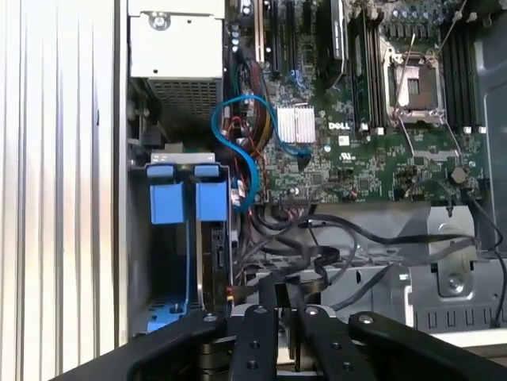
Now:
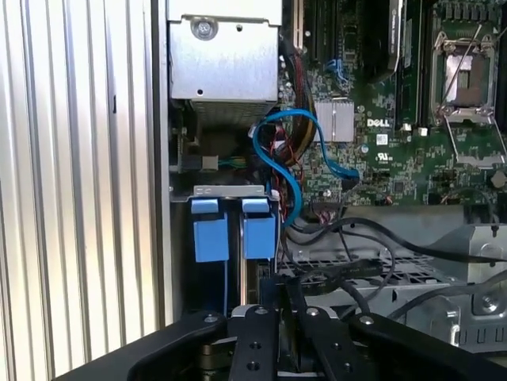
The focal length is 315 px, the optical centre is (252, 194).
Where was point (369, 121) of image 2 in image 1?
[330, 124]
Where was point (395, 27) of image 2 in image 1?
[338, 35]
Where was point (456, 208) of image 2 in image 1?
[422, 204]
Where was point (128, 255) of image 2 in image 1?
[105, 254]
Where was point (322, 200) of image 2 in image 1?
[290, 197]
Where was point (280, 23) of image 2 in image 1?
[223, 17]
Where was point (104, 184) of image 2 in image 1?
[84, 187]
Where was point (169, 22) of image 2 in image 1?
[129, 17]
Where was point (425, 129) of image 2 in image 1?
[381, 128]
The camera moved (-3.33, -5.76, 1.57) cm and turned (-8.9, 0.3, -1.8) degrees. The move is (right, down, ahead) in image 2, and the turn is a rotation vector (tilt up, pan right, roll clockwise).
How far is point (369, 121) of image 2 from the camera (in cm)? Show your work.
Match in image 1: (330, 124)
Lens distortion: small
Corrected for the turn = (330, 124) rotated by (8.9, -0.3, 1.8) degrees = (335, 73)
Disparity in y = 73 - 121 = -48 px
Pixels from centre = 73 - 194 = -121 px
Depth = (focal length · move down - pixels from centre · move ahead) / disparity = (315 · (-5.76) - (-121) · 1.57) / (-48) = (-1814.4 - (-189.97)) / (-48) = -1624.43 / (-48) = 33.8 cm
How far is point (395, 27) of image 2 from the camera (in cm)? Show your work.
Match in image 1: (338, 35)
Lens distortion: small
Corrected for the turn = (338, 35) rotated by (8.9, -0.3, 1.8) degrees = (351, -29)
Disparity in y = -29 - 27 = -56 px
Pixels from centre = -29 - 194 = -223 px
Depth = (focal length · move down - pixels from centre · move ahead) / disparity = (315 · (-5.76) - (-223) · 1.57) / (-56) = (-1814.4 - (-350.11)) / (-56) = -1464.29 / (-56) = 26.1 cm
